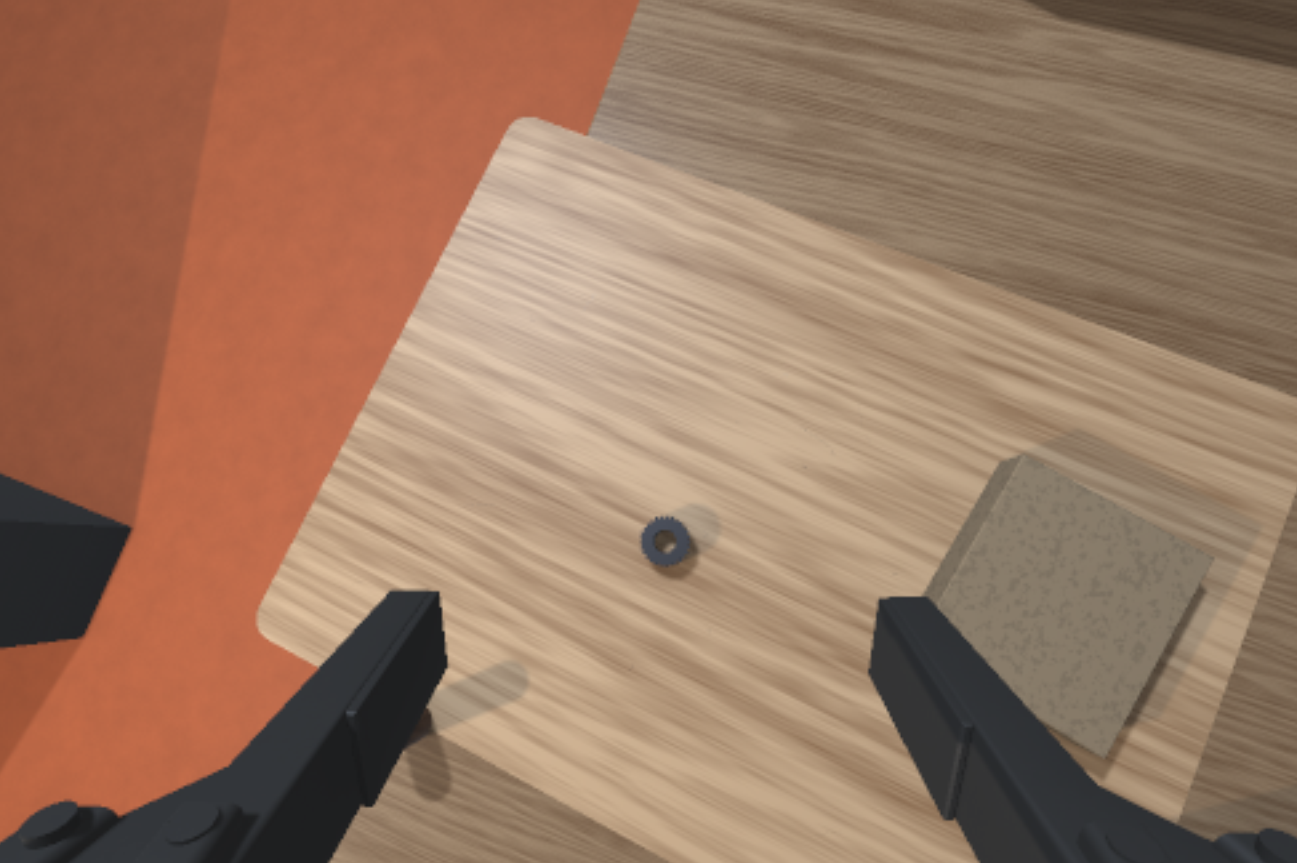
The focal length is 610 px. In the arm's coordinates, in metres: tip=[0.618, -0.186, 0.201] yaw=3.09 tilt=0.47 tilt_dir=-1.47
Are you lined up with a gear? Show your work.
Gear: at (651, 547)
Going straight down, the gripper lands at: (689, 580)
Offset right in the picture ≈ -0.023 m
Offset up in the picture ≈ 0.021 m
Picture right, in the arm's axes = (cos(yaw), sin(yaw)) = (cos(3.09), sin(3.09)) = (-0.999, 0.052)
Picture up, in the arm's axes = (-sin(yaw), cos(yaw)) = (-0.052, -0.999)
Move = offset right × picture right + offset up × picture up = -0.023 × (-0.999, 0.052) + 0.021 × (-0.052, -0.999) = (0.022, -0.022) m
Target = tip + move = (0.618, -0.186) + (0.022, -0.022) = (0.640, -0.208) m
Length of the move = √(0.022² + (-0.022)²) = 0.031 m
Lined up (within 0.02 m)? 0.031 ≥ 0.02, so no
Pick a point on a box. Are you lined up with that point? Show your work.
Box: at (1066, 597)
Going straight down, the gripper lands at: (689, 580)
Offset right in the picture ≈ 0.206 m
Offset up in the picture ≈ -0.003 m
Picture right, in the arm's axes = (cos(yaw), sin(yaw)) = (cos(3.09), sin(3.09)) = (-0.999, 0.052)
Picture up, in the arm's axes = (-sin(yaw), cos(yaw)) = (-0.052, -0.999)
Move = offset right × picture right + offset up × picture up = 0.206 × (-0.999, 0.052) + (-0.003) × (-0.052, -0.999) = (-0.206, 0.014) m
Target = tip + move = (0.618, -0.186) + (-0.206, 0.014) = (0.412, -0.172) m
Length of the move = √((-0.206)² + 0.014²) = 0.206 m
Lined up (within 0.02 m)? 0.206 ≥ 0.02, so no
